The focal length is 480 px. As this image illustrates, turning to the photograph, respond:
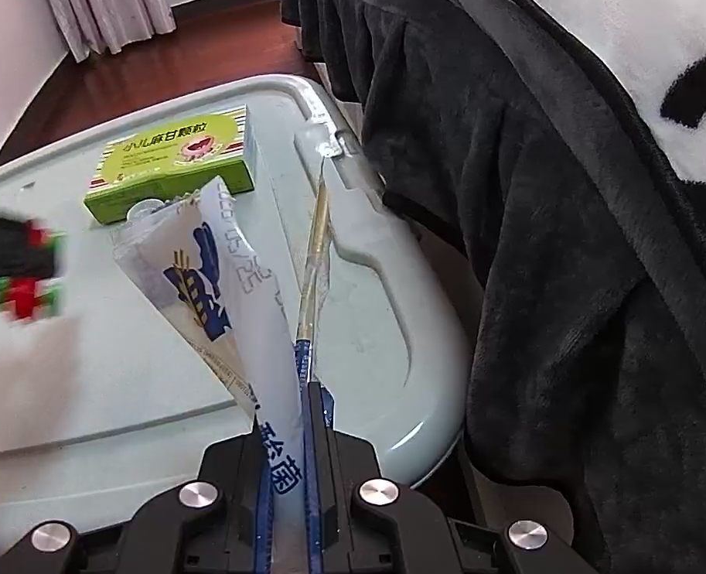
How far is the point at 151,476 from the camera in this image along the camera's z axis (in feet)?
0.659

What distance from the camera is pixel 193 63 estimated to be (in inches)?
54.10

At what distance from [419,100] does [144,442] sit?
0.822 ft

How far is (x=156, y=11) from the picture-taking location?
149.6cm

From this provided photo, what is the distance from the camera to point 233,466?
0.086 m

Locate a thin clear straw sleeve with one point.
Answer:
[312,261]

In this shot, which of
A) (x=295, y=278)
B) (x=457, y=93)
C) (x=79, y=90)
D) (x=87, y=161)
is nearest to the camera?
(x=457, y=93)

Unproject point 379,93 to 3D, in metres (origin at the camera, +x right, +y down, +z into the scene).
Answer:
(0.019, -0.125, 0.292)

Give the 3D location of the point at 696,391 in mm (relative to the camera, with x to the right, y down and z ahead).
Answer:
(100, 29, 108)

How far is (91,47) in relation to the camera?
4.999 ft

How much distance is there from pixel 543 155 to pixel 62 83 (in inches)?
71.58

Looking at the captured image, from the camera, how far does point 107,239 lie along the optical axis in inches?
12.54

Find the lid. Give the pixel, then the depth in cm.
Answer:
(101, 369), 24.4 cm

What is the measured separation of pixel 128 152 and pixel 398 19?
23.0 centimetres

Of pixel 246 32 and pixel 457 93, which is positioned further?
pixel 246 32

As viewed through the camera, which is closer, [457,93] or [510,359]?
[510,359]

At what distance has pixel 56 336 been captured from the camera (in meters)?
0.262

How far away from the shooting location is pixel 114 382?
0.781 feet

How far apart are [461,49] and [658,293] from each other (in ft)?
0.513
